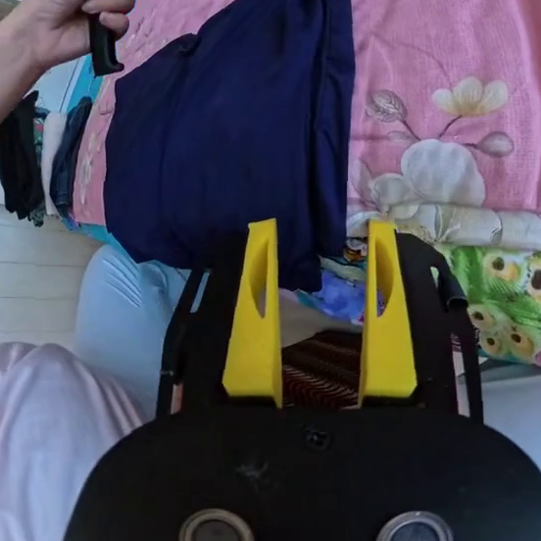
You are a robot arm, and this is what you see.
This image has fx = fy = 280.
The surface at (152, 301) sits 0.509 metres from the camera.
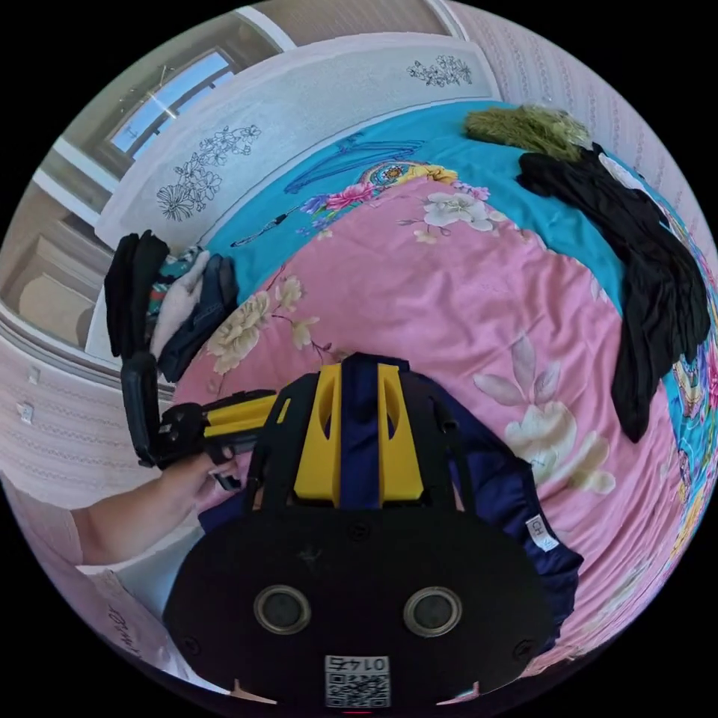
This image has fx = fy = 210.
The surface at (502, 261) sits 0.232 metres from the camera.
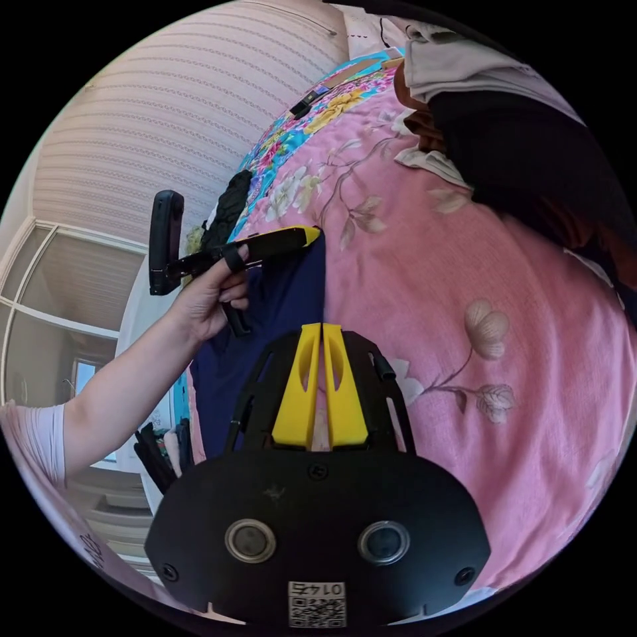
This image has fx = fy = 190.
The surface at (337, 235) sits 0.208 metres from the camera.
